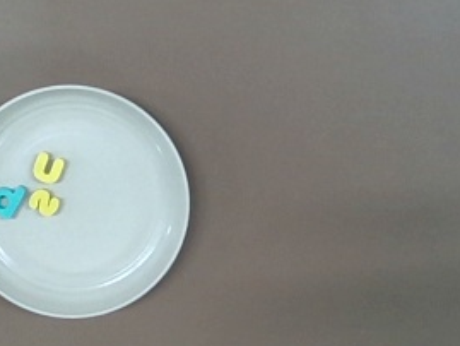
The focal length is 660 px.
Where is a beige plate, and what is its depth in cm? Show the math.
Pixel: (108, 268)
Opposite edges: (70, 86), (70, 317)
Span in pixels = 317 - 86 = 231 px
Actual span: about 19.9 cm
Distance from the camera = focal length * actual span / span in pixels = 660 * 19.9 / 231 = 56.9 cm
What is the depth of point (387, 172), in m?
0.577
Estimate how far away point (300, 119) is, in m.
0.569
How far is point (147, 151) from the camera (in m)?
0.560
